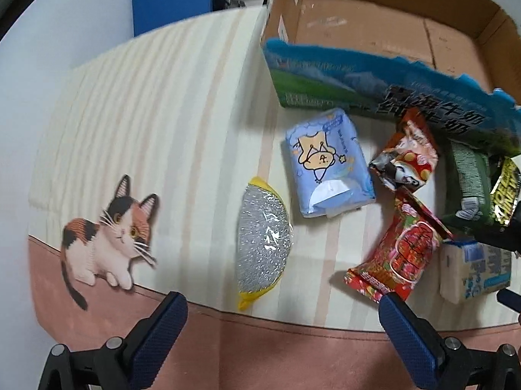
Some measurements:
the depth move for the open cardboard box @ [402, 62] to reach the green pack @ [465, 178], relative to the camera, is farther
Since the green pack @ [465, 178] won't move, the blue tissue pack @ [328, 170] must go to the right in the image to meet it.
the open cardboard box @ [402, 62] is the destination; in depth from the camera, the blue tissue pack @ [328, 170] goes closer
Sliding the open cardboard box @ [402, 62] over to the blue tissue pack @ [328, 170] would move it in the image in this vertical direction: down.
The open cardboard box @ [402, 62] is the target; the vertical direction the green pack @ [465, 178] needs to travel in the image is up.
